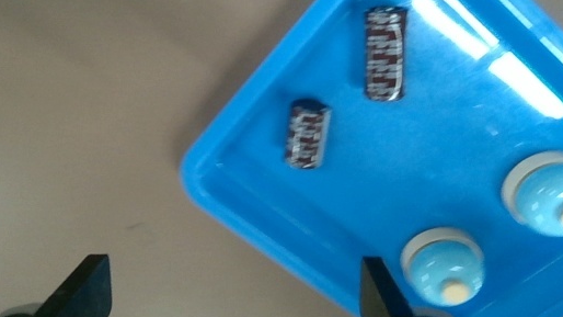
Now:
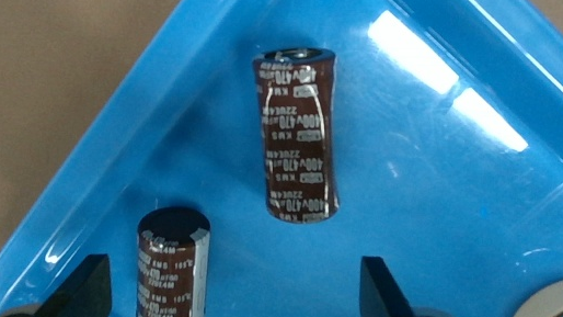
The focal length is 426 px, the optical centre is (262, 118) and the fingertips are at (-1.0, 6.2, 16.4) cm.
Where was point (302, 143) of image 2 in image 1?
[388, 55]
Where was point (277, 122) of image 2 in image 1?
[375, 44]
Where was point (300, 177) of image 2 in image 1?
[386, 75]
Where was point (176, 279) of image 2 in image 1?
[314, 132]
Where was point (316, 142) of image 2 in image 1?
[396, 55]
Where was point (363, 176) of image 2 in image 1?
[417, 81]
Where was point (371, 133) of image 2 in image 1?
[424, 56]
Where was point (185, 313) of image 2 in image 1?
[314, 155]
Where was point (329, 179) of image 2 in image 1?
[401, 77]
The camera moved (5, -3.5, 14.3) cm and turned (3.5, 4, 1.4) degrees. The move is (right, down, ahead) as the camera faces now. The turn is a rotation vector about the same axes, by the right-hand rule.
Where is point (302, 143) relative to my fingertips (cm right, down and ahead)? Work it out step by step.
Same point in image 1: (388, 55)
Lens distortion: small
With the camera's turn undone = (388, 55) rotated by (-3.5, -4, -1.4) degrees = (354, 80)
Parallax in y = 80 - 143 = -63 px
Pixels from centre = 80 - 118 = -38 px
Depth = (focal length * move down - pixels from centre * move ahead) / parallax = (426 * (-3.5) - (-38) * 14.3) / (-63) = (-1491 - (-543.4)) / (-63) = -947.6 / (-63) = 15.0 cm
Right of the camera = (x - centre x) * depth / focal length = (302 - 262) * 15.0 / 426 = 1.4 cm
Down from the camera = (y - centre y) * depth / focal length = (143 - 118) * 15.0 / 426 = 0.9 cm
From the fingertips = (right, down, depth) - fingertips = (1.4, 0.9, 15.0) - (-1.0, 6.2, 16.4) = (2.4, -5.3, -1.4) cm
Between the fingers? no
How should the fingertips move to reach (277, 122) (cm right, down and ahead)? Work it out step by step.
Same point in image 1: (375, 44)
Lens distortion: small
With the camera's turn undone = (375, 44) rotated by (-3.5, -4, -1.4) degrees = (341, 69)
Parallax in x = 341 - 277 = 64 px
Pixels from centre = 341 - 262 = 79 px
Depth = (focal length * move right - pixels from centre * move ahead) / parallax = (426 * 5 - 79 * 14.3) / 64 = (2130 - 1129.7) / 64 = 1000.3 / 64 = 15.6 cm
Right of the camera = (x - centre x) * depth / focal length = (277 - 262) * 15.6 / 426 = 0.5 cm
Down from the camera = (y - centre y) * depth / focal length = (122 - 118) * 15.6 / 426 = 0.1 cm
From the fingertips = (right, down, depth) - fingertips = (0.5, 0.1, 15.6) - (-1.0, 6.2, 16.4) = (1.5, -6.1, -0.8) cm
Between the fingers? no
